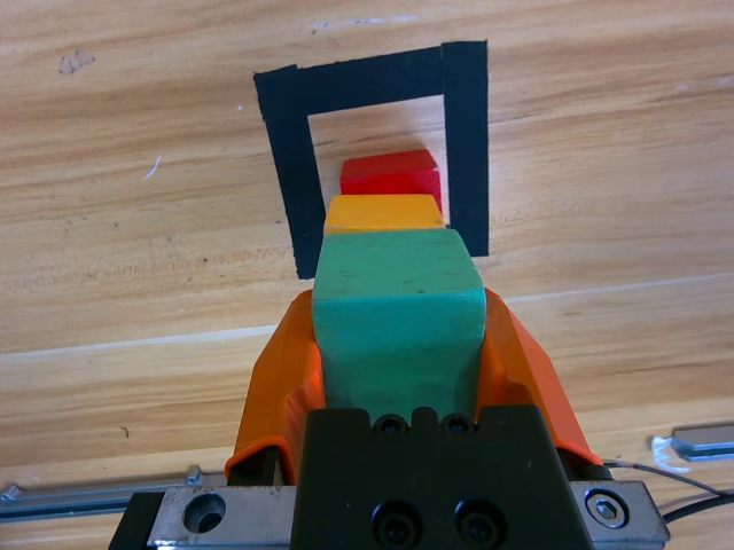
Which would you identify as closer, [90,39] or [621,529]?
[621,529]

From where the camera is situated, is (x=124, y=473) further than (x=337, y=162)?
Yes

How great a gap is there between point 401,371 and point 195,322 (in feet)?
0.589

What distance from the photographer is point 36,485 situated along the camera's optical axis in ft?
1.049

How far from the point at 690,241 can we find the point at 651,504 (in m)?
0.217

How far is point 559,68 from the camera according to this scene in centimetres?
19.7

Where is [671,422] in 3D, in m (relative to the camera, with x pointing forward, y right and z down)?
(0.293, 0.200, 0.094)

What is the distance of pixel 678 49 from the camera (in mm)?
193

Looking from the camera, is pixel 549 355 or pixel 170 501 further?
pixel 549 355

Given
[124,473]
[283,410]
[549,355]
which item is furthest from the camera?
[124,473]

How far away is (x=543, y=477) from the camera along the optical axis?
0.206ft

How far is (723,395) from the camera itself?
0.927ft

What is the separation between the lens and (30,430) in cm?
29.6

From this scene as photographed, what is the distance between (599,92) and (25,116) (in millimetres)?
262

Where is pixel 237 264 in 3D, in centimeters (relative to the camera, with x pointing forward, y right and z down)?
(24.1, -6.8, -0.8)

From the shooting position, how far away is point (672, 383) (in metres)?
0.278

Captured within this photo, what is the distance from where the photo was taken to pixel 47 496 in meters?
0.312

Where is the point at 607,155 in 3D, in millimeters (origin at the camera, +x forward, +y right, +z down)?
(214, 115, -59)

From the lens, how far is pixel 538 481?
0.062 metres

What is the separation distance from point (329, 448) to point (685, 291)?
0.256 metres

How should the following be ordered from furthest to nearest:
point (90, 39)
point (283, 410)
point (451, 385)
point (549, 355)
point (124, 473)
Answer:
point (124, 473) > point (549, 355) > point (90, 39) > point (451, 385) > point (283, 410)

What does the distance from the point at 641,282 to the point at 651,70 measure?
10.9 cm

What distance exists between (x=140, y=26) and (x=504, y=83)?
0.159 metres
